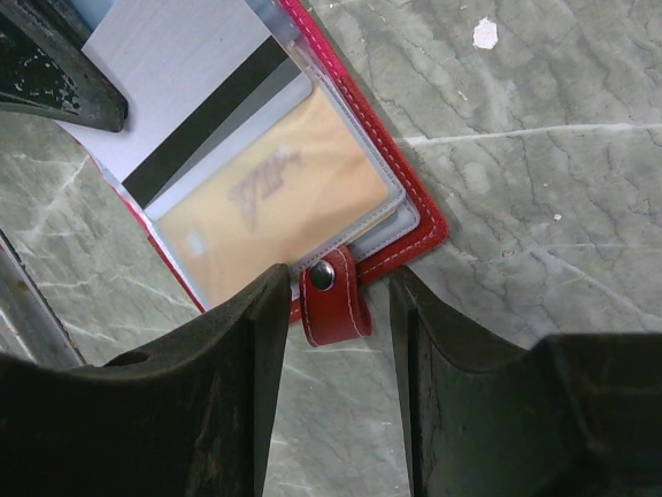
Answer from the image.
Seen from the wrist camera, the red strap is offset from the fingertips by 0.3 cm left.
